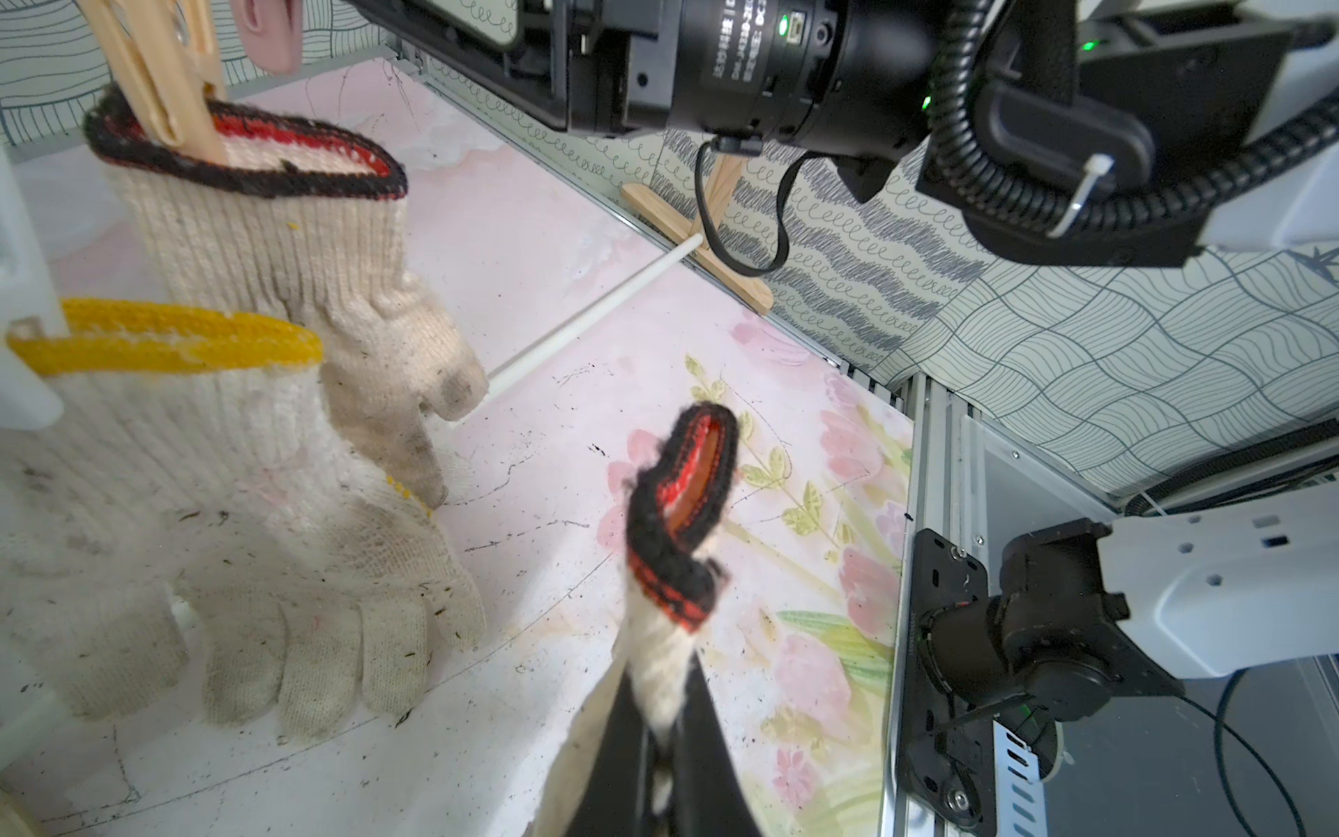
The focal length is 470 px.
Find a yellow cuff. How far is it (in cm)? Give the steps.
Pixel: (123, 335)
Edges: (164, 305), (165, 373)
Apparent size = sqrt((165 - 164)**2 + (373 - 305)**2) = 68 px
True size ~ 1.4 cm
Distance from the camera = focal length * true size / apparent size = 470 * 1.4 / 68 = 9.7 cm
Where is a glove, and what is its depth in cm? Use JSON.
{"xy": [276, 236], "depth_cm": 12.7}
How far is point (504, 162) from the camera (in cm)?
49.9
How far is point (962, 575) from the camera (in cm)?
41.8
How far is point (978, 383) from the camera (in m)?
0.553
